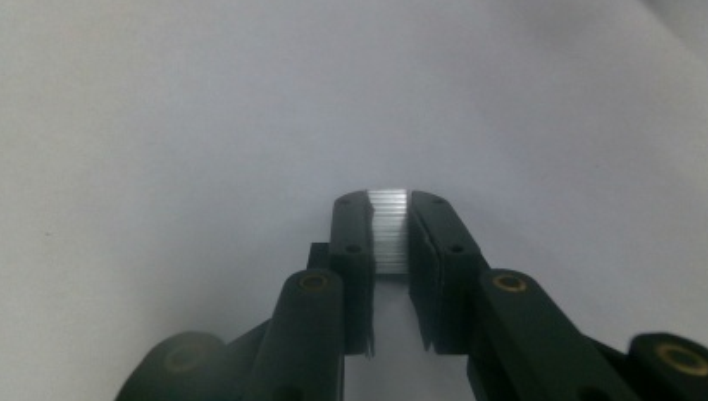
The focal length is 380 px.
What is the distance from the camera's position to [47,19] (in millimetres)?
126

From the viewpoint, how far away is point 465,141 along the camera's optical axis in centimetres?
11.7

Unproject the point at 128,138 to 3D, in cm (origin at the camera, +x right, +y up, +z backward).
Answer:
(-7.2, 2.0, -11.9)

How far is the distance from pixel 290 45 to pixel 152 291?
89 millimetres

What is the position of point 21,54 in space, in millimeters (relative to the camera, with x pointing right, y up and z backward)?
(-111, 49, -124)

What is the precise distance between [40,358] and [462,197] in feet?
0.437

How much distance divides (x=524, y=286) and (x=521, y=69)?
0.272ft

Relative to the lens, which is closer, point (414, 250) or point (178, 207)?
point (414, 250)

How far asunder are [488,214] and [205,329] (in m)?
0.091

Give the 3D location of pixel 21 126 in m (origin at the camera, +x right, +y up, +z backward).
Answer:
(-0.107, 0.024, -0.120)

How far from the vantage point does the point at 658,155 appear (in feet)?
0.376

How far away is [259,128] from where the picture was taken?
119 millimetres

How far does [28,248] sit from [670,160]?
0.653 ft

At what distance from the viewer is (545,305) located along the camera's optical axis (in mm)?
60

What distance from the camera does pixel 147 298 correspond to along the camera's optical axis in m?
0.111

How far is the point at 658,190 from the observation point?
0.113 metres

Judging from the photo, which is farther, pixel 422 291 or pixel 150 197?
pixel 150 197

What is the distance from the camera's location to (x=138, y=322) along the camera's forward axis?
11.0 centimetres

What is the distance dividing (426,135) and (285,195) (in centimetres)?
4.8

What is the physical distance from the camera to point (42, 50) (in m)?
0.124

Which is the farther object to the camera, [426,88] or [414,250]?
[426,88]
